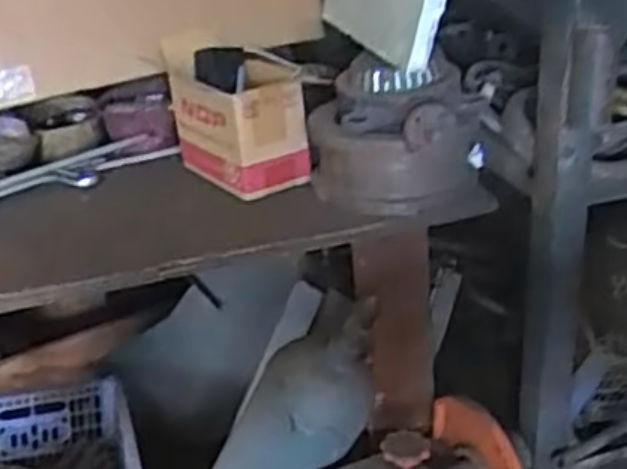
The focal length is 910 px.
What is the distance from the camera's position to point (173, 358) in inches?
68.62

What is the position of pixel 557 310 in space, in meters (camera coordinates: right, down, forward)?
(0.324, 0.102, 1.203)

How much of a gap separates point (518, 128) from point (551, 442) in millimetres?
444

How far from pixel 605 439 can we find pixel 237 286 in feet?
2.21

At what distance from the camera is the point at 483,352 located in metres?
1.62

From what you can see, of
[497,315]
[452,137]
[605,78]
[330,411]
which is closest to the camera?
[605,78]

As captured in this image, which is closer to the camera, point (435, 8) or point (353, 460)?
point (435, 8)

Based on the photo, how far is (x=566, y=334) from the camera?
121.6 centimetres

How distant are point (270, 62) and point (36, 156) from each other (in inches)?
14.99

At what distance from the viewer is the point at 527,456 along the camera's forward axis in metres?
1.27

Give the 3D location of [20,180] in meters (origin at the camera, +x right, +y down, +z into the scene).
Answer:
(-0.416, -0.076, 1.308)

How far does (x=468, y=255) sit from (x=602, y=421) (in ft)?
1.19

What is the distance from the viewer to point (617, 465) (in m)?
1.30

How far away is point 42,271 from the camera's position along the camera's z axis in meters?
0.99

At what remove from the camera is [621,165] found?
1140 mm

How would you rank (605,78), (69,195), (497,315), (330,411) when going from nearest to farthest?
(605,78), (330,411), (69,195), (497,315)

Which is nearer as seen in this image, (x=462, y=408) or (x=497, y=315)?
(x=462, y=408)

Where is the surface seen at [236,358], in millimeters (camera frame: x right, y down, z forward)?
(-145, 234, 1715)

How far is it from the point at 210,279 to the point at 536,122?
2.323 ft

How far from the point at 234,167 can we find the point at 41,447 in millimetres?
747

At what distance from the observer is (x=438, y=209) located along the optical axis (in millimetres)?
1133

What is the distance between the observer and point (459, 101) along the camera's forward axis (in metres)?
1.12

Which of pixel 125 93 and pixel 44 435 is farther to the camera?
pixel 44 435
